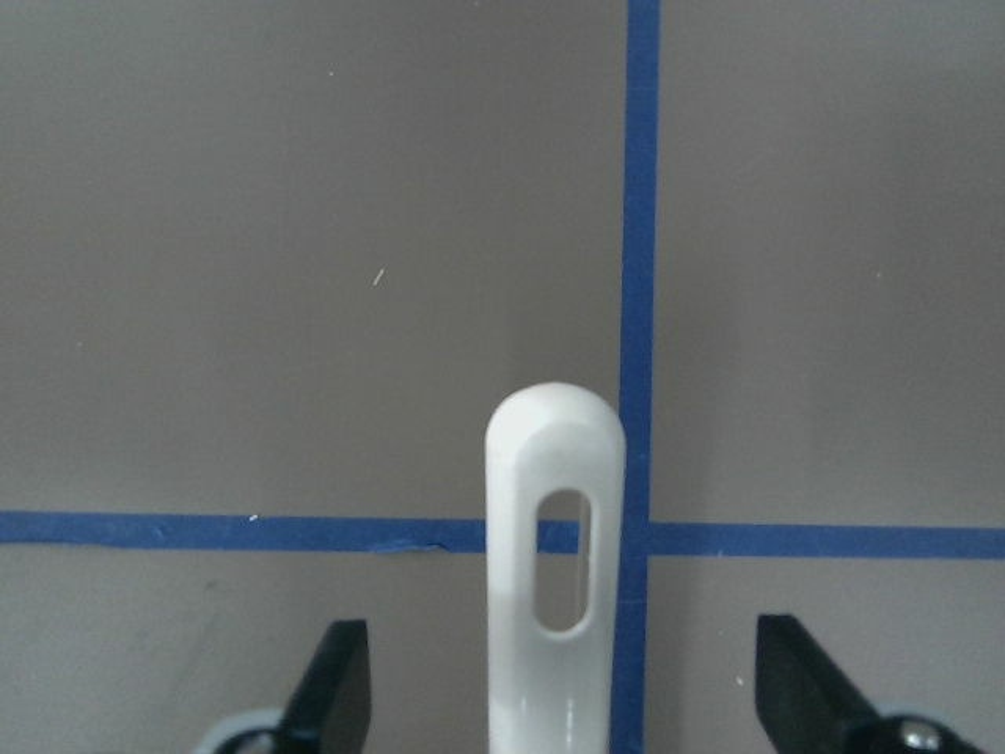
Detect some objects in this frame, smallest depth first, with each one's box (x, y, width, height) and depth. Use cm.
- blue tape: [0, 512, 485, 41], 20.3 cm
- blue tape: [537, 520, 42, 35], 21.2 cm
- blue tape: [649, 523, 356, 38], 21.5 cm
- blue tape: [611, 0, 50, 754], 21.6 cm

